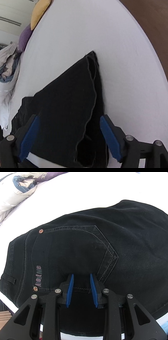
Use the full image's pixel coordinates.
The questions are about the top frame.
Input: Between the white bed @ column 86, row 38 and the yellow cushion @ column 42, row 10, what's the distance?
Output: 87.9 cm.
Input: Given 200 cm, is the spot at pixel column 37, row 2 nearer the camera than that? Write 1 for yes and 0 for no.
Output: 1
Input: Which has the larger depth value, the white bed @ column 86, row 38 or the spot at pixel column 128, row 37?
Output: The white bed @ column 86, row 38.
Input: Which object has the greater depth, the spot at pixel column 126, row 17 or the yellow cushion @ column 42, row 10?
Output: The yellow cushion @ column 42, row 10.
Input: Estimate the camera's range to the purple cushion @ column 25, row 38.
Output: 103.8 cm.
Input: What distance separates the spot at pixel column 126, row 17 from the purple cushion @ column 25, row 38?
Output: 120.5 cm.
